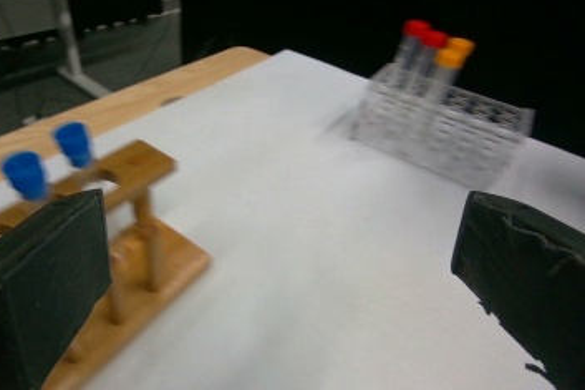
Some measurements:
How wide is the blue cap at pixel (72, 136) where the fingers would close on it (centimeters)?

1.3 centimeters.

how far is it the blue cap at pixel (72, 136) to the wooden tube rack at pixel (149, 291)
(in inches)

4.4 inches.

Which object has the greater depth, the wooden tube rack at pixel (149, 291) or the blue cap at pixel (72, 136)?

The wooden tube rack.

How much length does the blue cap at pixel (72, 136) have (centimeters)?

2.2 centimeters.

